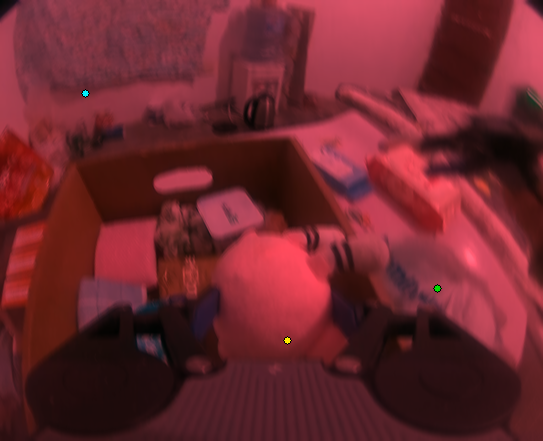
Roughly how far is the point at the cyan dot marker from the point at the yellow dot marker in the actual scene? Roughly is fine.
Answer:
69in
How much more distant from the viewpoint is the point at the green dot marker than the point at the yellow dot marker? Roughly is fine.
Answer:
3in
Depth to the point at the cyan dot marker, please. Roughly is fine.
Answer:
41in
